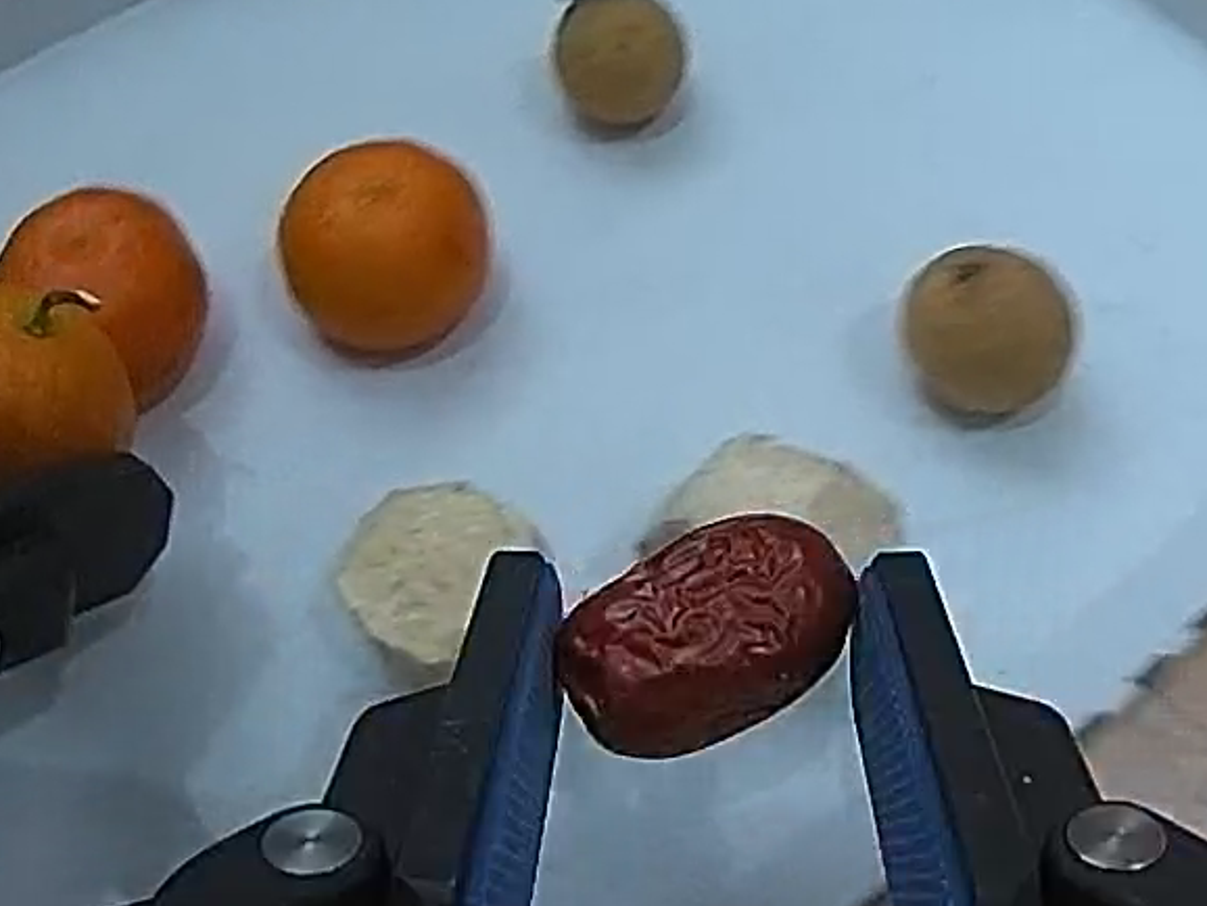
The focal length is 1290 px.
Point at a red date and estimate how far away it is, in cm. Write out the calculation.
Location: (725, 618)
Edge pixels: (583, 720), (836, 551)
Span in the image = sqrt((836 - 583)**2 + (720 - 551)**2) = 304 px
Real span ~ 2.9 cm
Depth = focal length * real span / span in the image = 1290 * 2.9 / 304 = 12.3 cm
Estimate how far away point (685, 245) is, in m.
0.21
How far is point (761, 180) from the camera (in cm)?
21.9
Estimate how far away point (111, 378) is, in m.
0.15
